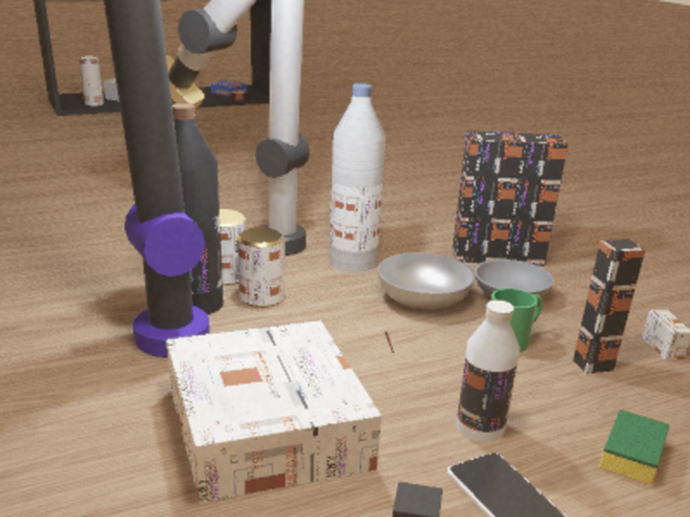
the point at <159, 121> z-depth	37.7 inches.
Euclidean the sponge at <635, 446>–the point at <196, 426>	20.0 inches.
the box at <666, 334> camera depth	43.9 inches.
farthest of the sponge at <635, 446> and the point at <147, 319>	The point at <147, 319>.
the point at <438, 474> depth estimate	33.7 inches.
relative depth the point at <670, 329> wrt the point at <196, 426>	12.4 inches.
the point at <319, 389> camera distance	34.2 inches.
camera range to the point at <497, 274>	52.5 inches.
